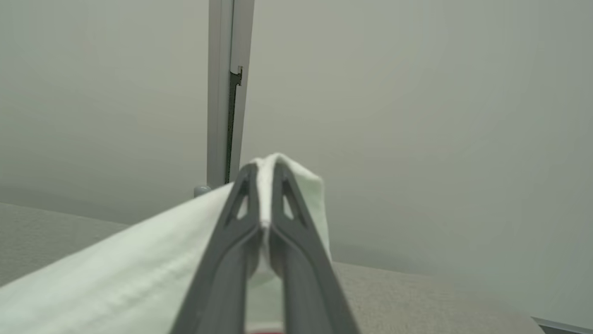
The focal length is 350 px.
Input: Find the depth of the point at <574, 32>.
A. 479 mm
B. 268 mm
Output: A. 479 mm
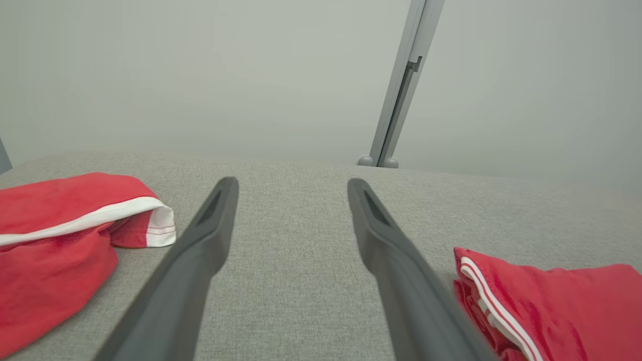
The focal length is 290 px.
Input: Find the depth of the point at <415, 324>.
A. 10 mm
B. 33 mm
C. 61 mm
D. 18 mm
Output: C. 61 mm
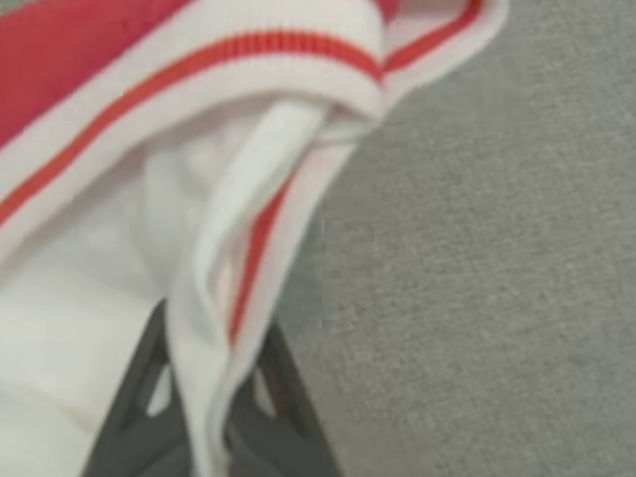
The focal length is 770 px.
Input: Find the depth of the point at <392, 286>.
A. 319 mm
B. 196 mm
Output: B. 196 mm
